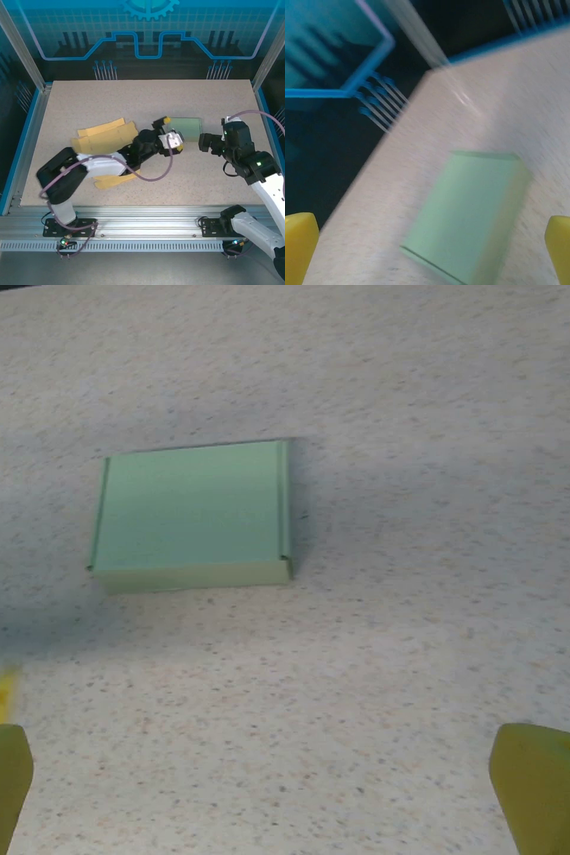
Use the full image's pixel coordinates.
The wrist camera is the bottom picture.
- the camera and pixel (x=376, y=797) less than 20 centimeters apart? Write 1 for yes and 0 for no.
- 0
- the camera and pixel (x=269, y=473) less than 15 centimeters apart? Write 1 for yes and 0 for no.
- 0
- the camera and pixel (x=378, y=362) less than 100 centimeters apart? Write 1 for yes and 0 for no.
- 1
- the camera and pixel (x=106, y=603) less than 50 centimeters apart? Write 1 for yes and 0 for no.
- 1
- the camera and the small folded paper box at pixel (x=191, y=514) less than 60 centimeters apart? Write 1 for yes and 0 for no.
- 1
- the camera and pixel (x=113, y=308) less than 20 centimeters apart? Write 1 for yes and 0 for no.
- 0
